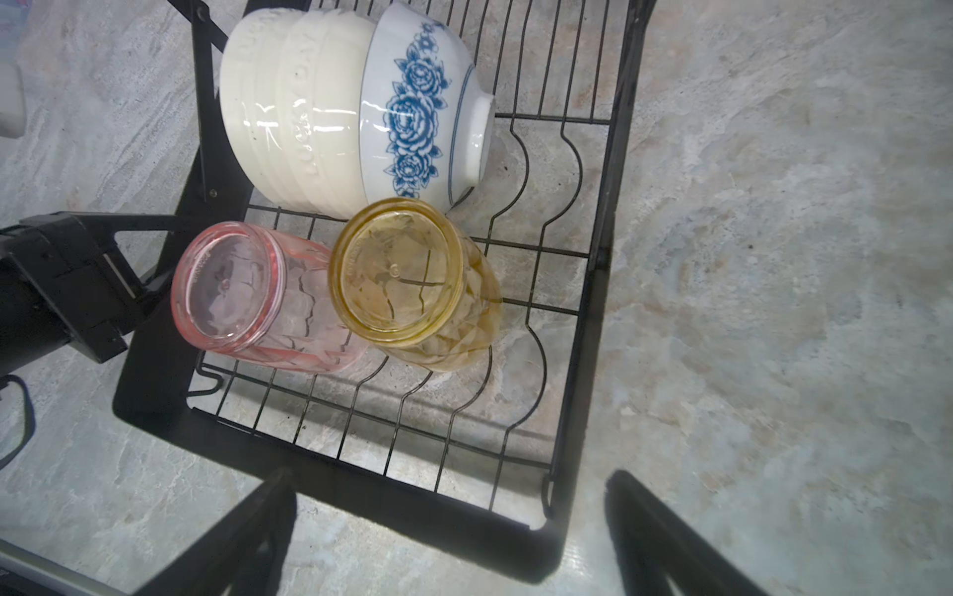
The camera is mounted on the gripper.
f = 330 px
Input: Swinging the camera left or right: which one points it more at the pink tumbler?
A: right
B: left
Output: B
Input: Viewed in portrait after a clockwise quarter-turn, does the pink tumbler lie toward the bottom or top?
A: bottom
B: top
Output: B
